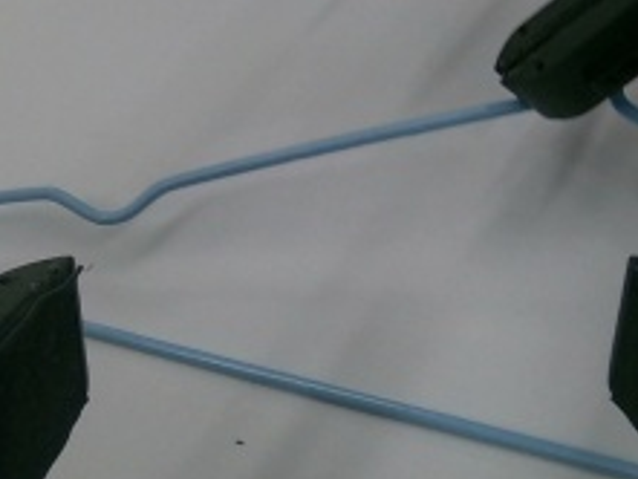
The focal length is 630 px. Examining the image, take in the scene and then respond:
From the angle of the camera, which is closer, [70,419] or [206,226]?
[70,419]

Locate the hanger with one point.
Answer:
(275,157)

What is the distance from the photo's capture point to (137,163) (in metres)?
0.221

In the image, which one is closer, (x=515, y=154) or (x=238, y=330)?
(x=238, y=330)

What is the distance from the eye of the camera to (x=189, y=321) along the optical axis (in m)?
0.192

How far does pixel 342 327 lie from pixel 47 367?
0.116m

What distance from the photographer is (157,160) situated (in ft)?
0.727

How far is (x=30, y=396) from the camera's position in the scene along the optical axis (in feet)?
0.253

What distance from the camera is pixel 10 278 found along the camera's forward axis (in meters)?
0.085

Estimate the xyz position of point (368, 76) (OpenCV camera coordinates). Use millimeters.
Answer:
(18, -61, 237)

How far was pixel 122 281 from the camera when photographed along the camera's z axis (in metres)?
0.199

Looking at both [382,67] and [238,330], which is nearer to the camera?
[238,330]

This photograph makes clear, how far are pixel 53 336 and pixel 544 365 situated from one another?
143 millimetres

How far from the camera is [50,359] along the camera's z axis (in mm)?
82

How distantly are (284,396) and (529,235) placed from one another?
9.3 cm

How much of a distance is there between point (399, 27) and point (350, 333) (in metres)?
0.129

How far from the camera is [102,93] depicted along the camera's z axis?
23.7 cm

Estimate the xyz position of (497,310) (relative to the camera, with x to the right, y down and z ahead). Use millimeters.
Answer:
(53, 21, 191)
